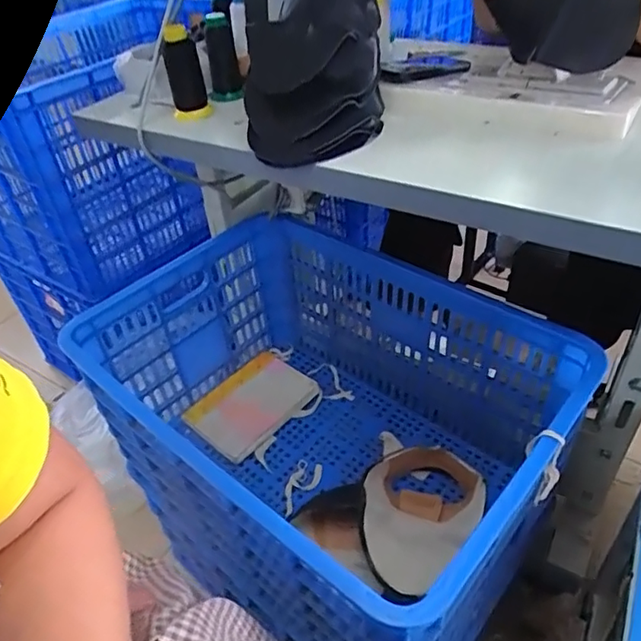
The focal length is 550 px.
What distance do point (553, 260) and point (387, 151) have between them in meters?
0.585

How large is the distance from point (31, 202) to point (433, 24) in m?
1.371

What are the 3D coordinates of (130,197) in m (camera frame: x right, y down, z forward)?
(-0.400, -0.259, 1.164)

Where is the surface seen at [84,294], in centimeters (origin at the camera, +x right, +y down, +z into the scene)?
(-47.8, -5.2, 111.8)

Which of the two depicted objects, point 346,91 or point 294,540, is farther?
point 346,91

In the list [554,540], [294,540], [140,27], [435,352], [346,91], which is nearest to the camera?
[294,540]

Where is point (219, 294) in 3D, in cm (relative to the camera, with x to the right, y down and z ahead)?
(-17.3, -4.4, 95.0)

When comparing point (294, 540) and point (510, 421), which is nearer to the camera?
point (294, 540)

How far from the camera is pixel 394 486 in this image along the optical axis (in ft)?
2.801

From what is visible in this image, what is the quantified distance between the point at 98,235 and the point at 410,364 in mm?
677

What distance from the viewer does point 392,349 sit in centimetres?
91.5

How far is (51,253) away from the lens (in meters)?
1.097

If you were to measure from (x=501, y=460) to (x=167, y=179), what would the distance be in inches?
34.18

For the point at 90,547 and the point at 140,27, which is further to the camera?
the point at 140,27

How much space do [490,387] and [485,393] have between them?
0.065 ft

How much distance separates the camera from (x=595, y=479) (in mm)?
901

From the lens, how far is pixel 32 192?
100.3 centimetres

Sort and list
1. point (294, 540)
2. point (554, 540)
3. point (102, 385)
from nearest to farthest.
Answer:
point (294, 540) < point (102, 385) < point (554, 540)

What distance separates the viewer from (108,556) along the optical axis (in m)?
0.327

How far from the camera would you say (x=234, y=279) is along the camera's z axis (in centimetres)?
96.1

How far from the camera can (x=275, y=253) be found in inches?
38.74

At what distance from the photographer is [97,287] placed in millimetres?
1095

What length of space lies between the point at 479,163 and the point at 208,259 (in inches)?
17.83
